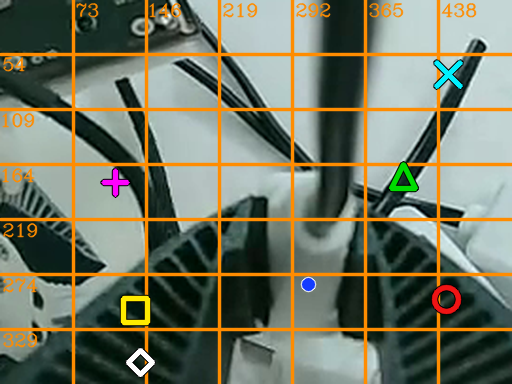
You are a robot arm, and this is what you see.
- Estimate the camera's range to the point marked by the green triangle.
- roughly 10.0 inches
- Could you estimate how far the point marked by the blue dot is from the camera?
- roughly 5.1 inches
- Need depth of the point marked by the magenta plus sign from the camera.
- roughly 11.8 inches
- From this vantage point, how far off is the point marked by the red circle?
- roughly 4.1 inches
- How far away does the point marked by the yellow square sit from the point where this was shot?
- roughly 4.2 inches
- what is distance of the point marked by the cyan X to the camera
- roughly 10.7 inches
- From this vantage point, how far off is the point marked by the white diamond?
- roughly 3.8 inches
